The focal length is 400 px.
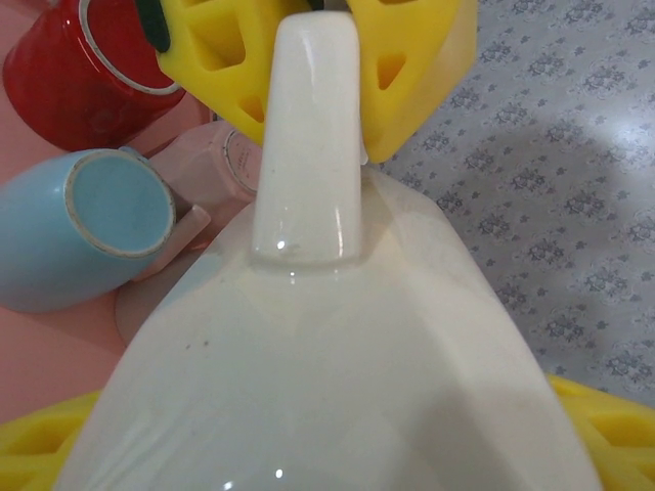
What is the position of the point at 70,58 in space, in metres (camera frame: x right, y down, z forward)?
(-0.148, -0.107, 0.227)

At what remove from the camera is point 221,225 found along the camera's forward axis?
0.27 metres

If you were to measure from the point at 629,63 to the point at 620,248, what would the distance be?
0.27 m

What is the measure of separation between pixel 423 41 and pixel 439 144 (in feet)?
2.26

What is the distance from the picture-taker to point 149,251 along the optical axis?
205mm

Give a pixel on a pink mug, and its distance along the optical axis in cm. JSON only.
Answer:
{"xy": [220, 164], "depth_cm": 25.2}

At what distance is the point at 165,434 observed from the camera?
1.99 inches

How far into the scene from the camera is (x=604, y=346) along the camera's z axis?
554 mm

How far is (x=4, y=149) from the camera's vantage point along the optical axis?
25.1cm

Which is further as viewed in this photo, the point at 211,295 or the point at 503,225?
the point at 503,225

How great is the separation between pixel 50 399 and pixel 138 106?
0.617 ft

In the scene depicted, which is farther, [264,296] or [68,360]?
[68,360]

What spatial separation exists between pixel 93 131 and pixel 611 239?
636mm

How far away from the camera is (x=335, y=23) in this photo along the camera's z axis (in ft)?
0.23

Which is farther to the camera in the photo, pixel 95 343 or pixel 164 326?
pixel 95 343

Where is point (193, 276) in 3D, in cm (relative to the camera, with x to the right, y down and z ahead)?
(-2.5, 0.6, 7.3)

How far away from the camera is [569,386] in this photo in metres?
0.08

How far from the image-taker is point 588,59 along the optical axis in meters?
0.60
